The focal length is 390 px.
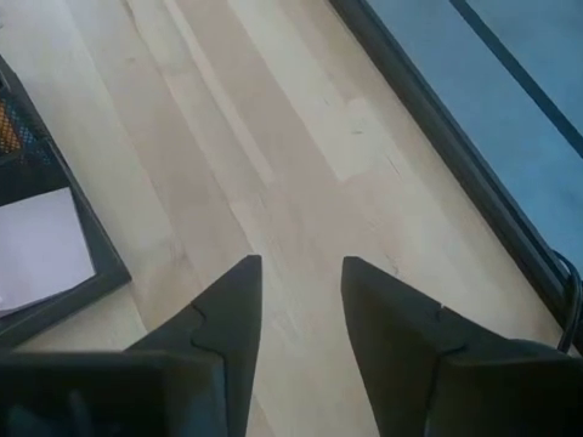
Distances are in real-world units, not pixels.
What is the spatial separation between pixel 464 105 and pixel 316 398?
55.09 inches

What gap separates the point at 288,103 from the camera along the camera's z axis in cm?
34.3

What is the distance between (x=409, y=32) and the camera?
1.496 meters

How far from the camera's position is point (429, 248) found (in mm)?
320

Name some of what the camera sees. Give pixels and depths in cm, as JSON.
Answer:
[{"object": "organizer", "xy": [37, 182], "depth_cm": 26.6}]

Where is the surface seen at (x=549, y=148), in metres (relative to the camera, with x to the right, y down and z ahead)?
(0.895, -0.243, 1.427)

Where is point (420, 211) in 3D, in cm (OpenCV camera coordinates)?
(10.4, -0.6, 32.9)

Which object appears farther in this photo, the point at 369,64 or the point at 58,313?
the point at 369,64

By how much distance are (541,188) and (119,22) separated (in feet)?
4.649

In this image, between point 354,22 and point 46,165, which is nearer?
point 46,165

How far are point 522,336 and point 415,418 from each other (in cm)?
29.2

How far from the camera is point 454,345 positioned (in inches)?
2.45

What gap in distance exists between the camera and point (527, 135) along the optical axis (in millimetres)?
1431

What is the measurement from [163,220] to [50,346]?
0.365 ft

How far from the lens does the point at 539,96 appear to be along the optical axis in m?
1.504

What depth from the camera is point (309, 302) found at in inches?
11.35

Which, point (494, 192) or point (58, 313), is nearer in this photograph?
point (58, 313)

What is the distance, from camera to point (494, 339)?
0.065 meters
